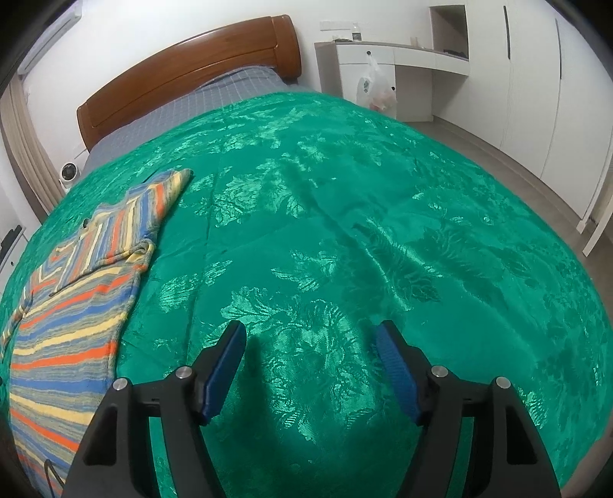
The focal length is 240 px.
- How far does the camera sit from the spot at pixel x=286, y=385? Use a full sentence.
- From where the picture was taken, the spot at pixel x=286, y=385 is about 4.3 inches away.
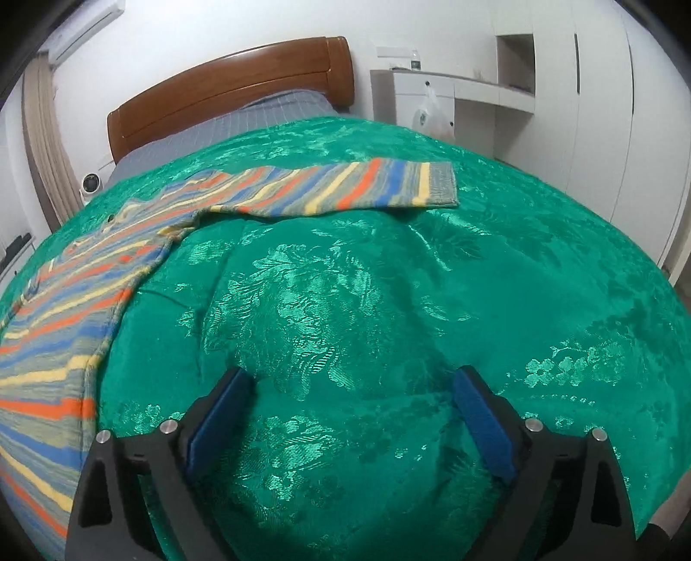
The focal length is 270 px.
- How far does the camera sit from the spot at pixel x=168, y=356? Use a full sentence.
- From where the picture was taken, the spot at pixel x=168, y=356 is about 4.0 inches away.
